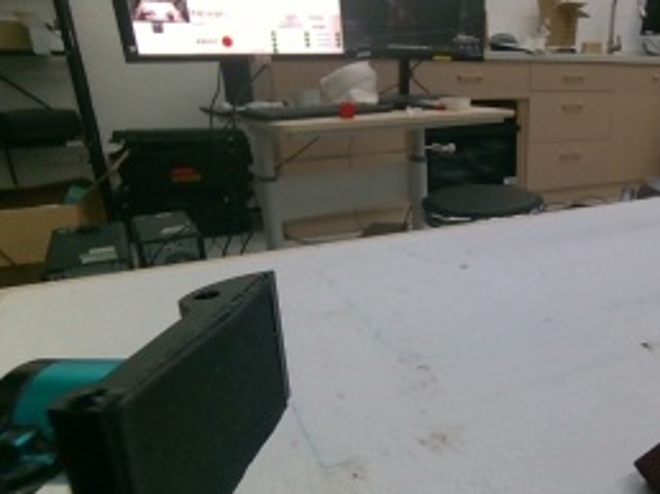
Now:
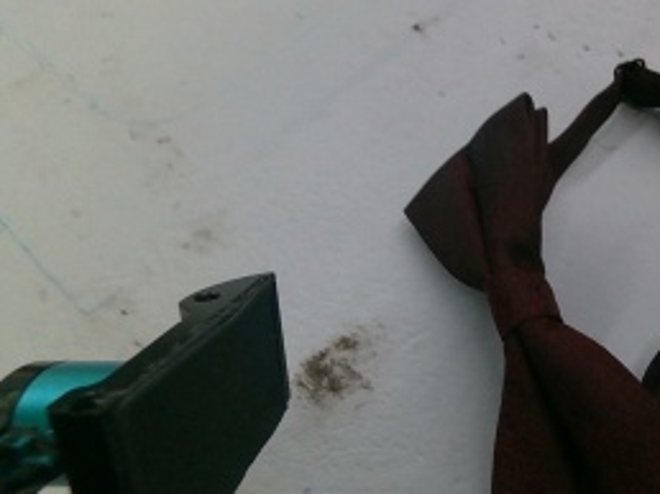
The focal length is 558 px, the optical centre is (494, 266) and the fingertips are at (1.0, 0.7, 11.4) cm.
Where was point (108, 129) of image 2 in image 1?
[383, 351]
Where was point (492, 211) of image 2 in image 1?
out of view
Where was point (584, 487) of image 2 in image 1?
out of view
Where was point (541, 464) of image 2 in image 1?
out of view
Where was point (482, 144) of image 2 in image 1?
out of view
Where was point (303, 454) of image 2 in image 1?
out of view
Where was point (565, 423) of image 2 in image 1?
out of view
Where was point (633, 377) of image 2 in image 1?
out of view
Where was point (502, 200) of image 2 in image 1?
out of view
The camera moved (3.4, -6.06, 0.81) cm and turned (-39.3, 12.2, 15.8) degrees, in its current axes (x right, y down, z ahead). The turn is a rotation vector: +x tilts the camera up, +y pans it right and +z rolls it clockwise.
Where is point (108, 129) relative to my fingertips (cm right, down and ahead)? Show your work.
In image 1: (383, 351)
Lens distortion: small
With the camera's turn undone = (383, 351) rotated by (39.3, -12.2, -15.8) degrees = (197, -13)
Parallax in y = -13 − 129 = -142 px
Pixels from centre = -13 − 266 = -279 px
Depth = (focal length × move down − pixels from centre × move ahead) ÷ parallax = (558 × (-6.06) − (-279) × 0.81) ÷ (-142) = (-3381.48 − (-225.99)) ÷ (-142) = -3155.49 ÷ (-142) = 22.2 cm
Right of the camera ≈ -15.5 cm
Down from the camera ≈ -5.5 cm
From the fingertips = (right, down, depth) − fingertips = (-15.5, -5.5, 22.2) − (1.0, 0.7, 11.4) = (-16.5, -6.2, 10.8) cm
Would the fingertips close on that exact spot? no
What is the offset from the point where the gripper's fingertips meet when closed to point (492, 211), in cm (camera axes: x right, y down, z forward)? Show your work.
In image 1: out of view, so can't triangulate
Estimated depth ≈ 15.2 cm
Right of the camera = (x − centre x) × depth ÷ focal length = (492 − 494) × 15.2 ÷ 558 = -0.1 cm
Down from the camera = (y − centre y) × depth ÷ focal length = (211 − 266) × 15.2 ÷ 558 = -1.5 cm
From the fingertips = (right, down, depth) − fingertips = (-0.1, -1.5, 15.2) − (1.0, 0.7, 11.4) = (-1.1, -2.2, 3.8) cm
Would the fingertips close on that exact spot? no
